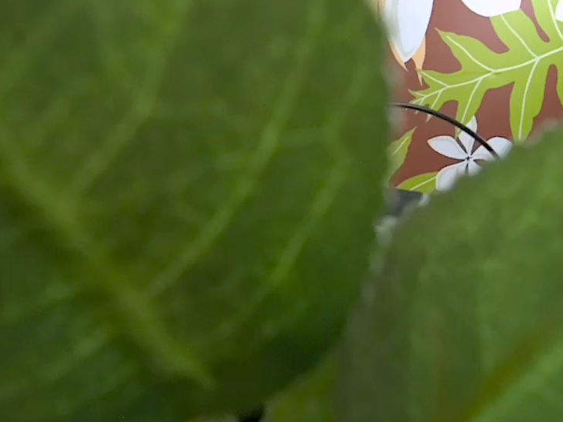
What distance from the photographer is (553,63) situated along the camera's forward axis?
0.666 m

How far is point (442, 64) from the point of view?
2.197 ft

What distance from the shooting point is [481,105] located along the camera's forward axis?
2.220 feet

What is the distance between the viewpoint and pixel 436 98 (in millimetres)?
677
